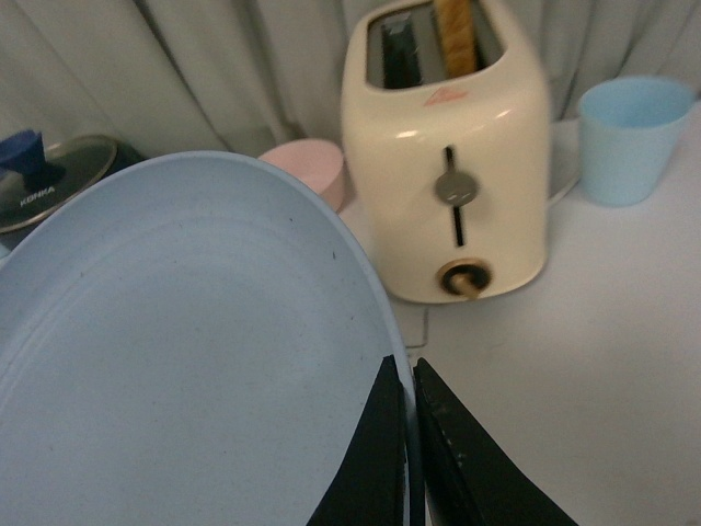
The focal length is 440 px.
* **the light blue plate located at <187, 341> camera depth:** 15.0 cm
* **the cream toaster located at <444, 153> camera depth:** 24.2 cm
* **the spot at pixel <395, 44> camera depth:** 34.1 cm
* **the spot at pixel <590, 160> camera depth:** 35.8 cm
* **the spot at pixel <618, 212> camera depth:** 37.1 cm
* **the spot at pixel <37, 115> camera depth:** 51.5 cm
